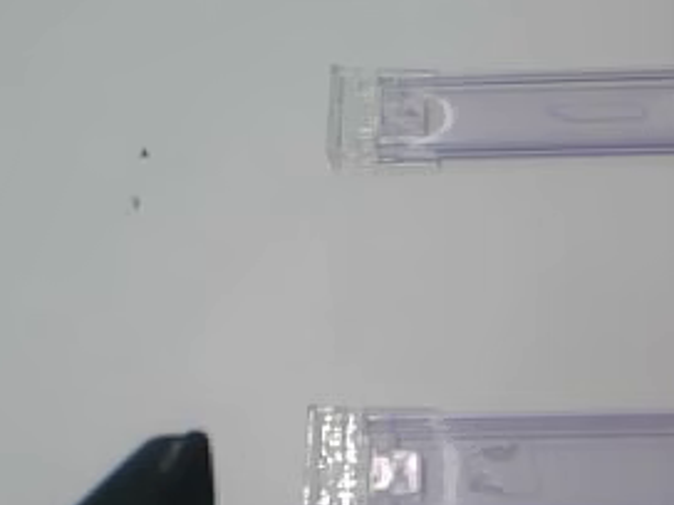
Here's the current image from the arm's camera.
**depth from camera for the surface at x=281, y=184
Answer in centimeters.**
Looks like 39.3 centimeters.

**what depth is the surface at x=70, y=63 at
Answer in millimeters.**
Its depth is about 433 millimeters.

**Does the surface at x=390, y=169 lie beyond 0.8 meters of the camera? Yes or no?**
no

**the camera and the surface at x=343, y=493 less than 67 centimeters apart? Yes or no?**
yes

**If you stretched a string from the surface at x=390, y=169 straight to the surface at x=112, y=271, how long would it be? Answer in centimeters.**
They're about 9.2 centimeters apart.

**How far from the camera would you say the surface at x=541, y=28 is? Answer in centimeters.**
Its depth is about 41.7 centimeters.

